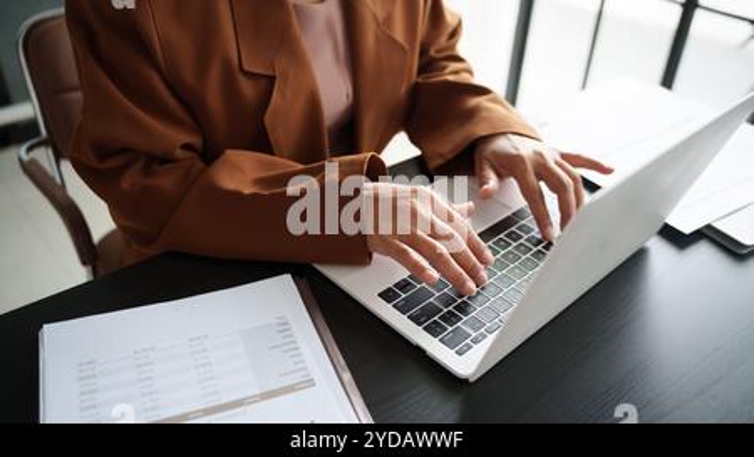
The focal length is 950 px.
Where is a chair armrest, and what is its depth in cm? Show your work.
Pixel: (59, 201)
Opposite edges: (25, 144), (96, 263)
Apparent size = √((96 − 25)² + (263 − 144)²) = 139 px
Actual size ≈ 24.7 cm
Distance from the camera = focal length × actual size / apparent size = 950 × 24.7 / 139 = 168.8 cm
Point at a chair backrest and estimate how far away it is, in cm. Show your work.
Pixel: (51, 77)
Opposite edges: (41, 14), (64, 156)
Apparent size = √((64 − 41)² + (156 − 14)²) = 144 px
Actual size ≈ 26.8 cm
Distance from the camera = focal length × actual size / apparent size = 950 × 26.8 / 144 = 176.8 cm
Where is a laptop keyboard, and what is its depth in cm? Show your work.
Pixel: (490, 297)
Opposite edges: (421, 327), (542, 240)
Apparent size = √((542 − 421)² + (327 − 240)²) = 149 px
Actual size ≈ 19.7 cm
Distance from the camera = focal length × actual size / apparent size = 950 × 19.7 / 149 = 125.6 cm
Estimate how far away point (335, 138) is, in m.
1.692
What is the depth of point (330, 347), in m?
1.185
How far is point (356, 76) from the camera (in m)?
1.588
